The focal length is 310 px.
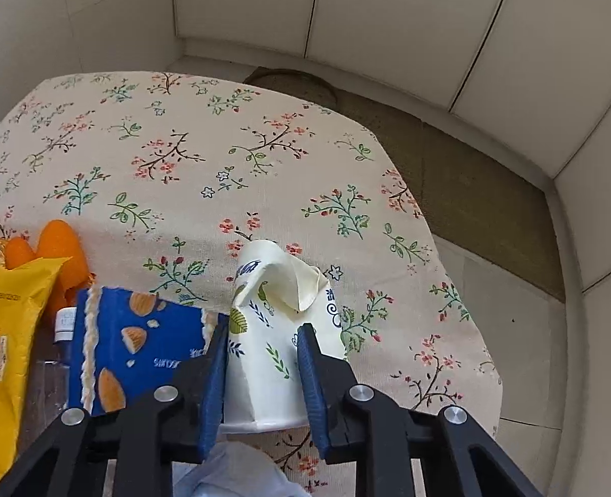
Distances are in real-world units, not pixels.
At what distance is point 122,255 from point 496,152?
37.05 inches

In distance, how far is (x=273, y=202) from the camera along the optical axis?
0.21 meters

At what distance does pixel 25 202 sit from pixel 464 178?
0.84 meters

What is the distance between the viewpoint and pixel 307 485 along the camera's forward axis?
0.430 feet

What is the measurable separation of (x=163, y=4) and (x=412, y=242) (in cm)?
87.1

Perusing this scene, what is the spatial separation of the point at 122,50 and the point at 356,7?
56.5 cm

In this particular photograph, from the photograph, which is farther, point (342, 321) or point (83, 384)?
point (342, 321)

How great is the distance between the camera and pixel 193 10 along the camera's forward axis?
63.7 centimetres

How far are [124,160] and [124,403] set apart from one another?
0.614 feet

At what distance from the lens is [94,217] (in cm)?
17.7

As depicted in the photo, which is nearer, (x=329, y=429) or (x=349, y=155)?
(x=329, y=429)

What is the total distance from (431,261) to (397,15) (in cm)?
63.5

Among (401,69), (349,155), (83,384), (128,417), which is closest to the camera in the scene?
(128,417)

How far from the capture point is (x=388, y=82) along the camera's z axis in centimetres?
70.9

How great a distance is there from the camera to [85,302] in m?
0.11

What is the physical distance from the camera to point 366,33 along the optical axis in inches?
24.05

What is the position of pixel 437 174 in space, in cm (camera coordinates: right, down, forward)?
(32.0, -17.6, 68.8)

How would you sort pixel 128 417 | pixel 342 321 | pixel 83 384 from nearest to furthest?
pixel 128 417, pixel 83 384, pixel 342 321

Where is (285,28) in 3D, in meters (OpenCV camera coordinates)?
(-0.031, -0.560, 0.650)

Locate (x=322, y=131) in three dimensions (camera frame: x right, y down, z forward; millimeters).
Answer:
(17, -104, 266)

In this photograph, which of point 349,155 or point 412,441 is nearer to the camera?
point 412,441

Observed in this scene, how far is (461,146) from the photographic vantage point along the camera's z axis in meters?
0.78

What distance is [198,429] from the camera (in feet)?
0.21
